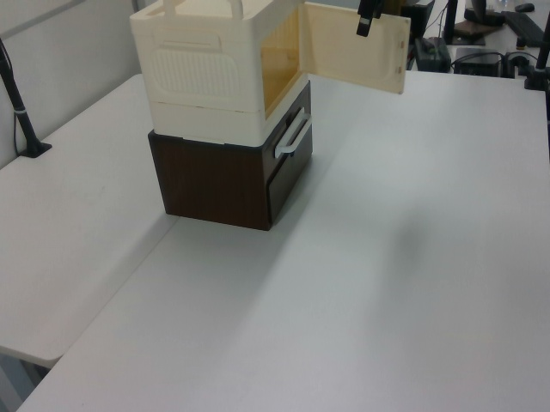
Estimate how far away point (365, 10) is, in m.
0.917
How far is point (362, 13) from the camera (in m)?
0.919
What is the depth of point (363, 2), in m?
0.908
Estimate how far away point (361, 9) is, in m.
0.918
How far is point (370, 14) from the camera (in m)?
0.914
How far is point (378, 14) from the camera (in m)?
1.027
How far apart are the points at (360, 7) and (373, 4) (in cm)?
2.3
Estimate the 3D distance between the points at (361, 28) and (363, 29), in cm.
0.6
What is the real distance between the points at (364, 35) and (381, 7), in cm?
9.5
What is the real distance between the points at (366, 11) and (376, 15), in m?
0.125
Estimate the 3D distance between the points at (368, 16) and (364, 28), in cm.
3.5
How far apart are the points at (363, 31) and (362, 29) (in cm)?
0.4
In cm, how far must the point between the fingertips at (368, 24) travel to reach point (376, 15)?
4.4
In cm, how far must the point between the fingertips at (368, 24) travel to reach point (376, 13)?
4.4
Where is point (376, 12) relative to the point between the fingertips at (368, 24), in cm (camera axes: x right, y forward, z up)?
2.1, 2.3, 3.2
